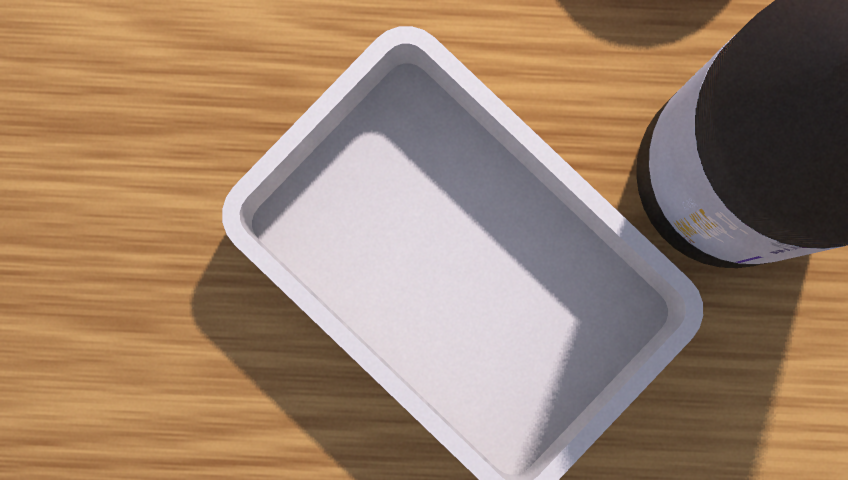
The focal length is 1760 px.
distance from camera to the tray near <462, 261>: 68.8 cm
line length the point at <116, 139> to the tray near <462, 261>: 14.5 cm
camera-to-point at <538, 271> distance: 68.8 cm
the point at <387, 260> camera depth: 68.8 cm
